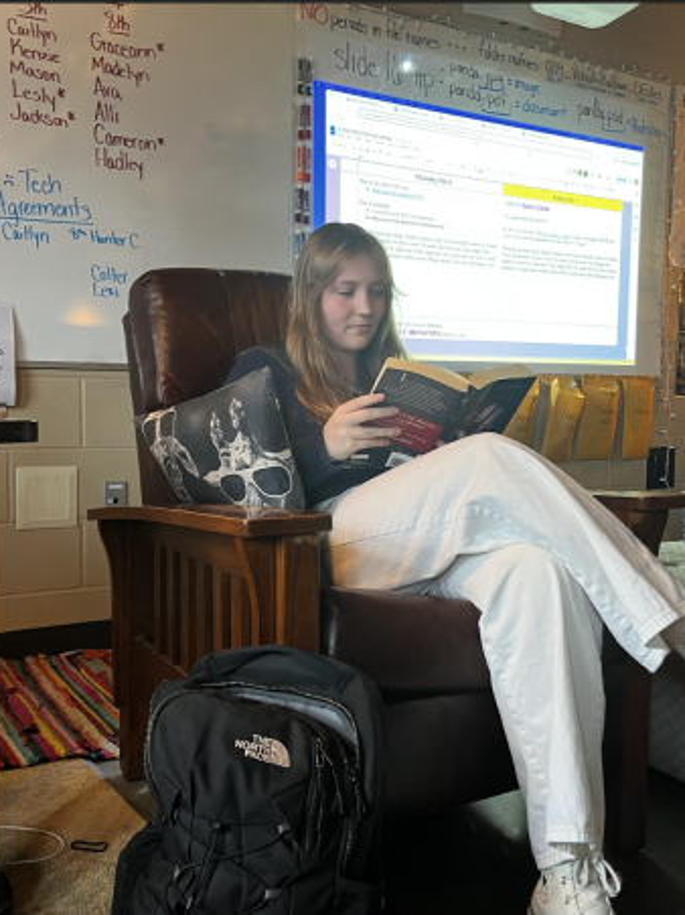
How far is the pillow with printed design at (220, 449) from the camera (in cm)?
132.9
